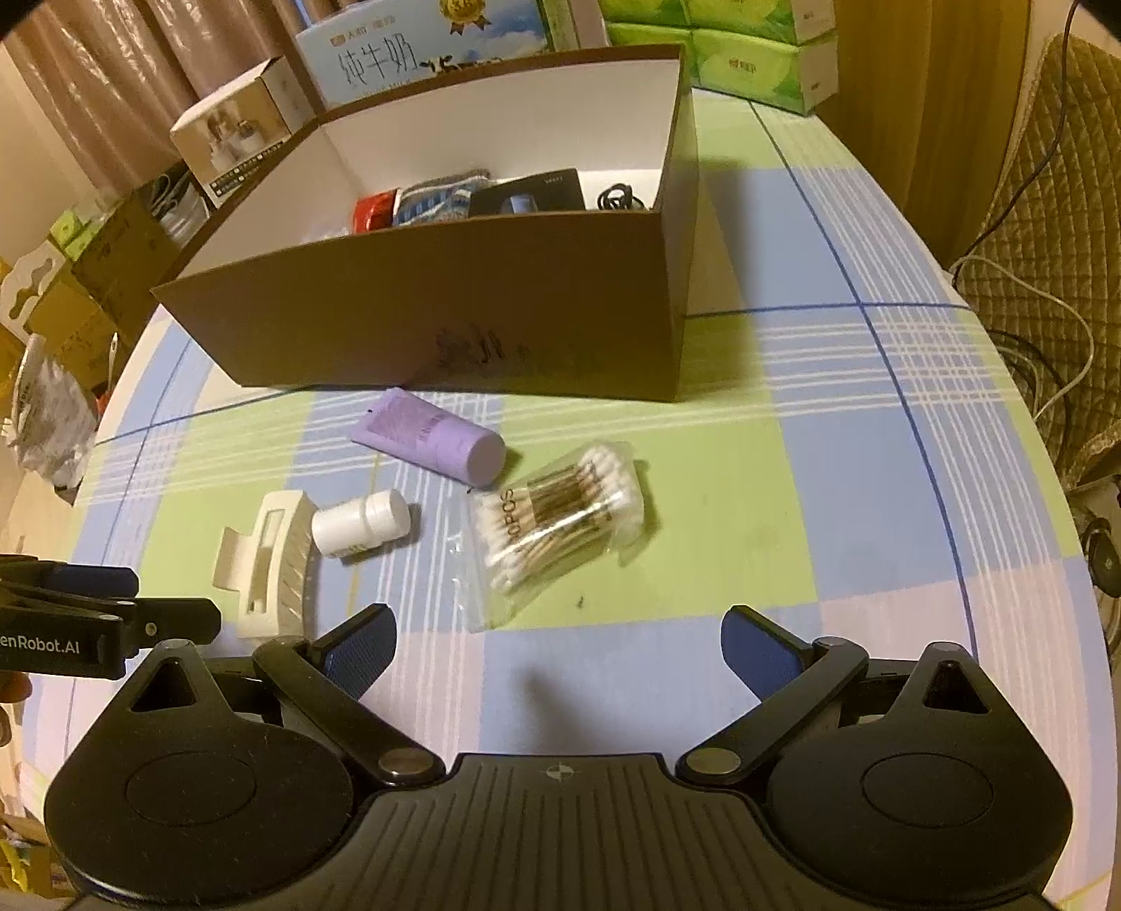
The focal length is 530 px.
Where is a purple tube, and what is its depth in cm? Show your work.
Location: (403, 425)
Edges: (420, 465), (442, 409)
Span in pixels = sqrt((442 - 420)^2 + (465 - 409)^2) = 60 px
Physical span: about 3.1 cm
Depth = focal length * physical span / span in pixels = 530 * 3.1 / 60 = 27.4 cm
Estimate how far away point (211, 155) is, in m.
0.41
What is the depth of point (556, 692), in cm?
20.9
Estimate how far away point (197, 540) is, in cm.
29.9
